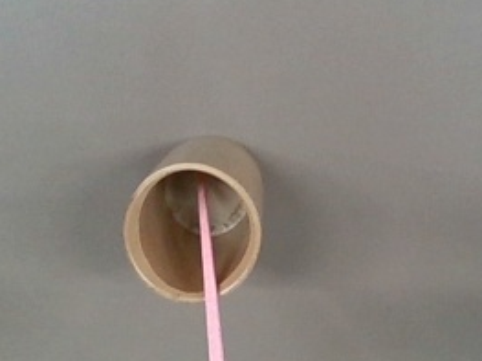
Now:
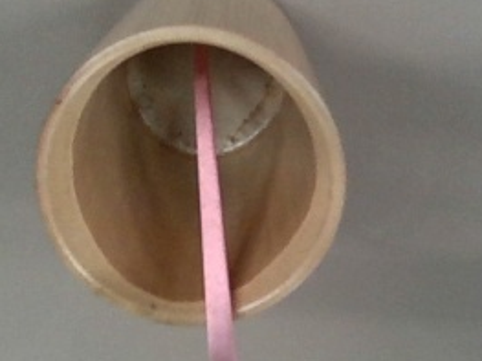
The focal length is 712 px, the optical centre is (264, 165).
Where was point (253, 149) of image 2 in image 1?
[234, 232]
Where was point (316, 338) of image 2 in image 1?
[292, 350]
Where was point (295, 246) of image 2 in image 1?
[244, 262]
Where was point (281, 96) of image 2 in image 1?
[251, 198]
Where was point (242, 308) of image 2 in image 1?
[221, 293]
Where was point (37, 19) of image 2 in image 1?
[115, 168]
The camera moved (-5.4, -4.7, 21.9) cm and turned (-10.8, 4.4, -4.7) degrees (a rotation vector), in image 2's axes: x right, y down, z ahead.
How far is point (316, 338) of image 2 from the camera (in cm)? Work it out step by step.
Same point in image 1: (292, 350)
Lens distortion: small
With the camera's turn undone = (292, 350) rotated by (10.8, -4.4, 4.7) degrees = (228, 211)
Parallax in y = 211 - 338 = -127 px
Pixels from centre = 211 - 165 = 46 px
Depth = (focal length * move down - pixels from centre * move ahead) / parallax = (712 * (-4.7) - 46 * 21.9) / (-127) = (-3346.4 - 1007.4) / (-127) = -4353.8 / (-127) = 34.3 cm
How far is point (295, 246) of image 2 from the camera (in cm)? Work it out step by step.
Same point in image 1: (244, 262)
Lens distortion: small
With the camera's turn undone = (244, 262) rotated by (10.8, -4.4, 4.7) degrees = (187, 123)
Parallax in y = 123 - 246 = -123 px
Pixels from centre = 123 - 165 = -42 px
Depth = (focal length * move down - pixels from centre * move ahead) / parallax = (712 * (-4.7) - (-42) * 21.9) / (-123) = (-3346.4 - (-919.8)) / (-123) = -2426.6 / (-123) = 19.7 cm
